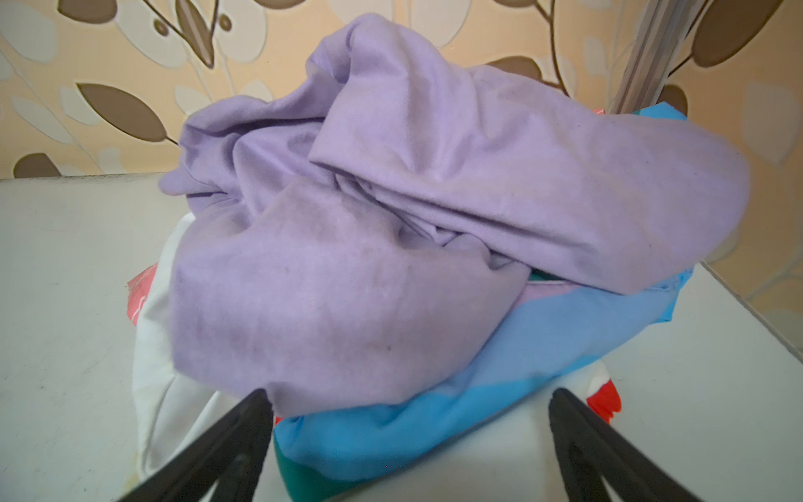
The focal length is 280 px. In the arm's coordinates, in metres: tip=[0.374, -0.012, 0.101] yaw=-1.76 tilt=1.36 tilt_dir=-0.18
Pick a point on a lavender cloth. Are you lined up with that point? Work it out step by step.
Lavender cloth: pixel (369, 190)
Going straight down, the gripper lands at: (407, 428)
Gap right in the picture ~ -0.017 m
Gap up in the picture ~ 0.083 m
Picture right, in the arm's axes = (cos(yaw), sin(yaw)) = (cos(-1.76), sin(-1.76)) = (-0.188, -0.982)
Picture up, in the arm's axes = (-sin(yaw), cos(yaw)) = (0.982, -0.188)
Move = gap right * picture right + gap up * picture up = -0.017 * (-0.188, -0.982) + 0.083 * (0.982, -0.188) = (0.085, 0.001) m
Target = tip + move = (0.374, -0.012) + (0.085, 0.001) = (0.459, -0.011) m
Length of the move = sqrt(0.085**2 + 0.001**2) = 0.085 m
Lined up (within 0.02 m)? 0.085 >= 0.02, so no
